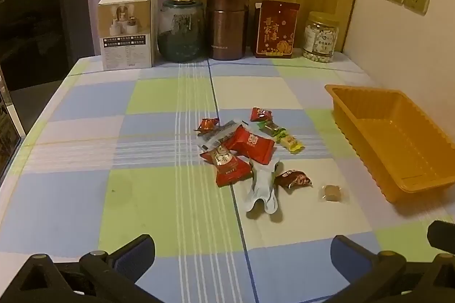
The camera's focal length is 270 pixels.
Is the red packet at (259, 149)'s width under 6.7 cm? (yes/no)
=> yes
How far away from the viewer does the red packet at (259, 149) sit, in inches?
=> Maybe 15.8 in.
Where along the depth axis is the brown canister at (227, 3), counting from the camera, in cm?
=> Maybe 57.2 cm.
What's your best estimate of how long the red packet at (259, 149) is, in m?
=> 0.066 m.
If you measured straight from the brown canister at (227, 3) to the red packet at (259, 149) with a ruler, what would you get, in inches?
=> About 16.5 in.
